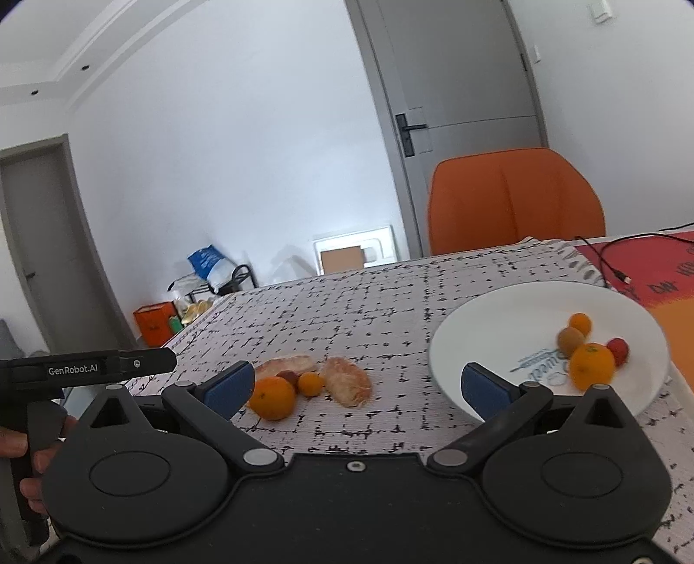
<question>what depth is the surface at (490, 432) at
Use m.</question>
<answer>Maybe 0.064 m.</answer>
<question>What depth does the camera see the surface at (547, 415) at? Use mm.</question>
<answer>Maybe 73 mm.</answer>
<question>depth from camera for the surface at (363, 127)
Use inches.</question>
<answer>The camera is 62.2 in from the surface at (363, 127).</answer>
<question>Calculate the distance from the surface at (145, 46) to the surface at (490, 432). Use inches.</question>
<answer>The distance is about 108.6 in.</answer>
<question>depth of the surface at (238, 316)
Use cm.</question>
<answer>52.9 cm, roughly.</answer>
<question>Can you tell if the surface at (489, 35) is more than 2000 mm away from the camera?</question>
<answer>no</answer>
